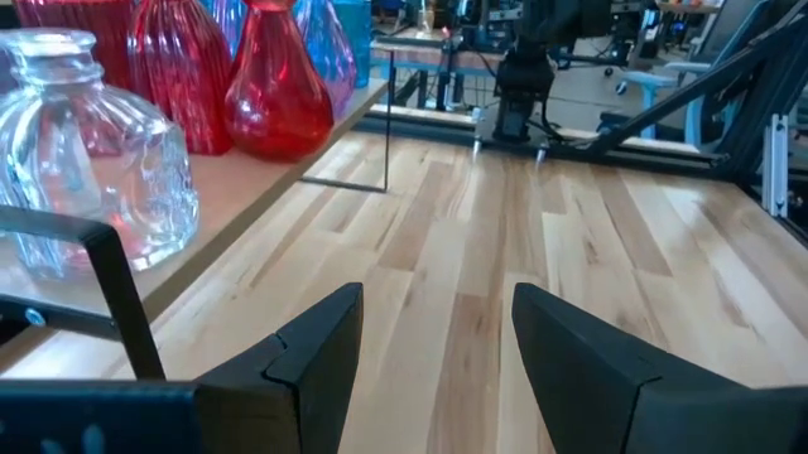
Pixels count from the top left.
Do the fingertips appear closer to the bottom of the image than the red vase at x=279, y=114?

Yes

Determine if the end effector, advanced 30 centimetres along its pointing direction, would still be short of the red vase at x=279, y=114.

No

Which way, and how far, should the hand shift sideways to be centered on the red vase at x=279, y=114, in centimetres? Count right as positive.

-8.5

